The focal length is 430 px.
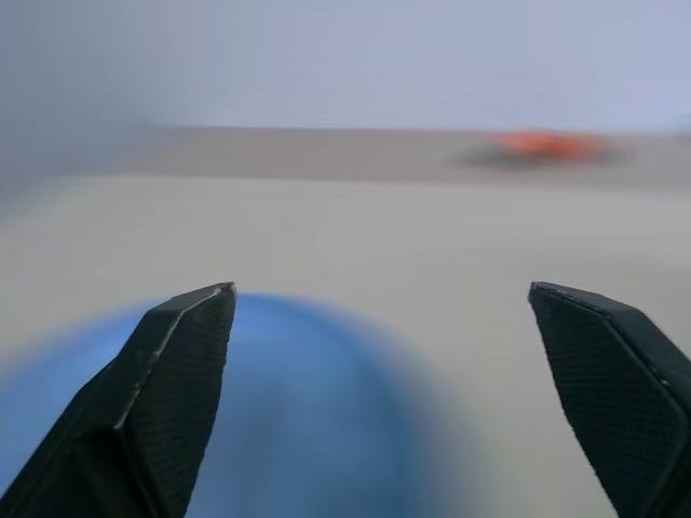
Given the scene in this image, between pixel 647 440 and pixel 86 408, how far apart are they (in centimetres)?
8.2

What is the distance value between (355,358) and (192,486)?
0.131 m

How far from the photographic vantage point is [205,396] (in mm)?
82

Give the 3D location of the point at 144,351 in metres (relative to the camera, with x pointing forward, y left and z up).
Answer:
(0.066, 0.031, -0.014)

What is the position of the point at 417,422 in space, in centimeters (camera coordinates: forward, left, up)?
(16.7, -2.8, -6.4)

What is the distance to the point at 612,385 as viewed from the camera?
0.232ft

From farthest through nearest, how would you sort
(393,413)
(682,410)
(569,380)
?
(393,413) → (569,380) → (682,410)

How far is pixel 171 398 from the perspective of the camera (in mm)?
67

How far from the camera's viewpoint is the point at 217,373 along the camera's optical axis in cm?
9.0

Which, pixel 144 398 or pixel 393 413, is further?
pixel 393 413

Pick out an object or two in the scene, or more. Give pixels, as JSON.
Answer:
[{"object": "blue plate", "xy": [271, 433]}]

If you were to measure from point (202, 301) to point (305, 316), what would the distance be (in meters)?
0.146

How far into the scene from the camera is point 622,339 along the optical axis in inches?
2.72

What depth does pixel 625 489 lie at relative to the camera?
68mm

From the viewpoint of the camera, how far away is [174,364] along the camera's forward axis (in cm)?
6.9

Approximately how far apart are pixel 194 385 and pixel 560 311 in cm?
7.4

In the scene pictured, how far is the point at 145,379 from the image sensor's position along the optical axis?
6.1cm

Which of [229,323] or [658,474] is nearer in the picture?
[658,474]
